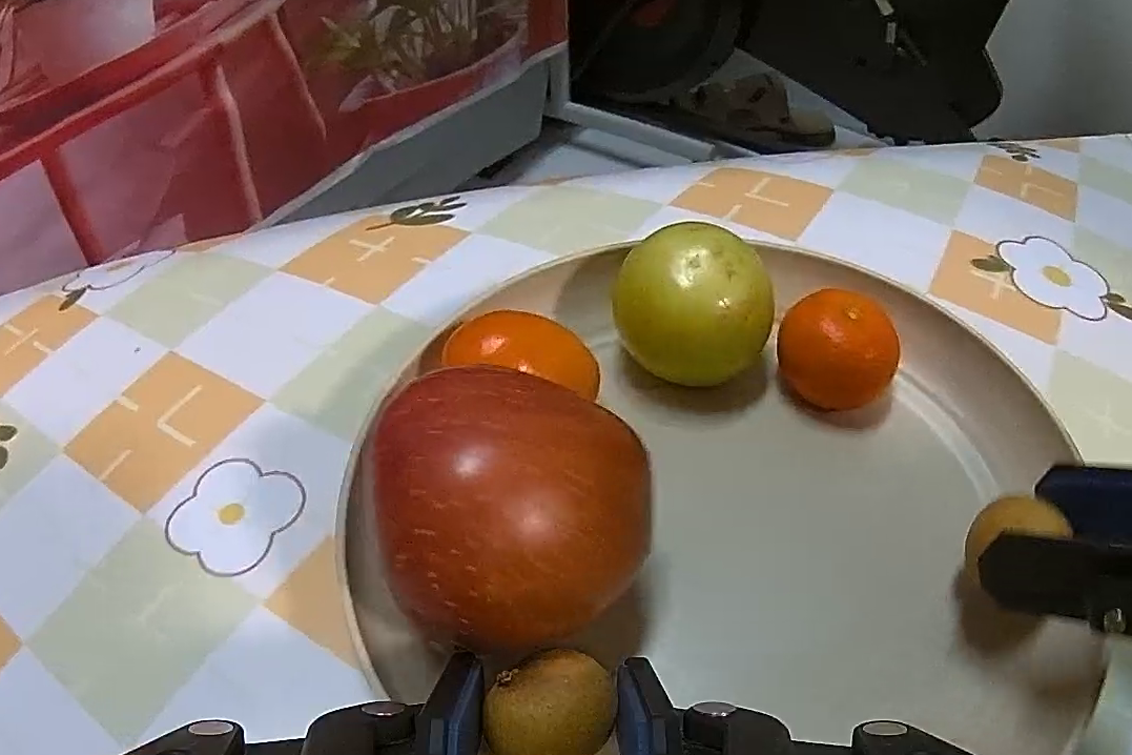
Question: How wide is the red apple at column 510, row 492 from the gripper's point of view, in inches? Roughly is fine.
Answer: 2 in

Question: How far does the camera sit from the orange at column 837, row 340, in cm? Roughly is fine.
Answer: Depth: 21 cm.

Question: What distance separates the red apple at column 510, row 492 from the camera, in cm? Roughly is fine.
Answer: Depth: 14 cm.

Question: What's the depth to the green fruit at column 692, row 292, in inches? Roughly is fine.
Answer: It's about 8 in away.

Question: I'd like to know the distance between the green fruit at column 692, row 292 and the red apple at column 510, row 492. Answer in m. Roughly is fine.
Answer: Around 0.10 m.

